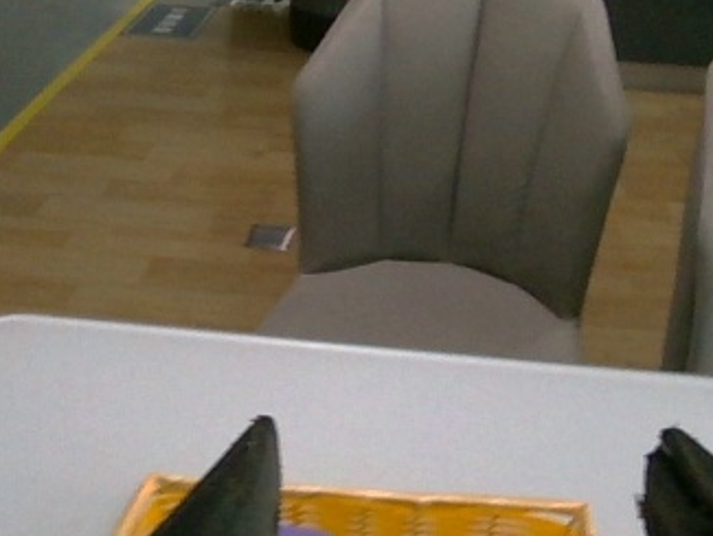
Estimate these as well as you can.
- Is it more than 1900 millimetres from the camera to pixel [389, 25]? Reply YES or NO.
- NO
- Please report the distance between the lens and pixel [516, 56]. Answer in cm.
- 112.3 centimetres
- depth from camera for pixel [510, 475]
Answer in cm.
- 62.9 centimetres
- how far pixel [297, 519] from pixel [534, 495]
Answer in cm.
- 18.6 centimetres
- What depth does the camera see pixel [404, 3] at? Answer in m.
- 1.142 metres
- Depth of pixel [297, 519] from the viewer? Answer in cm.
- 51.7 centimetres
